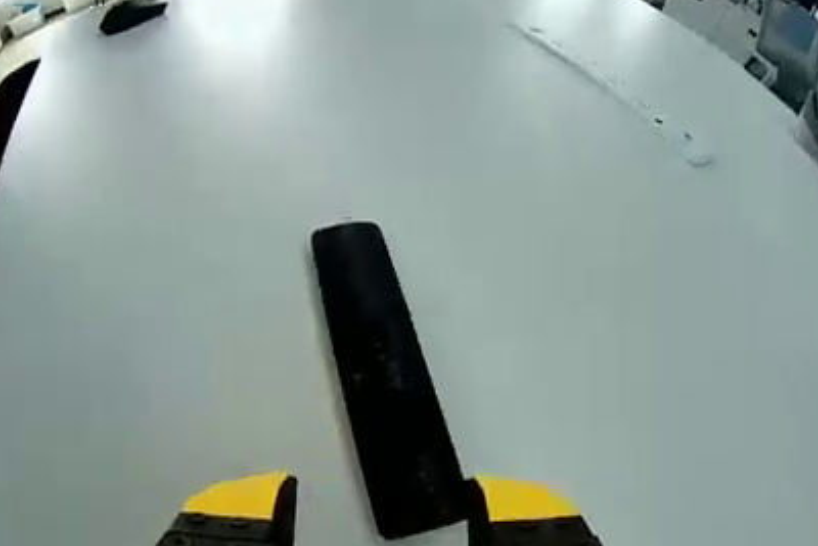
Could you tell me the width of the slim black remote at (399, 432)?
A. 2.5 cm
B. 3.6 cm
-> B. 3.6 cm
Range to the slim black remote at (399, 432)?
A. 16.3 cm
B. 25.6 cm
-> A. 16.3 cm
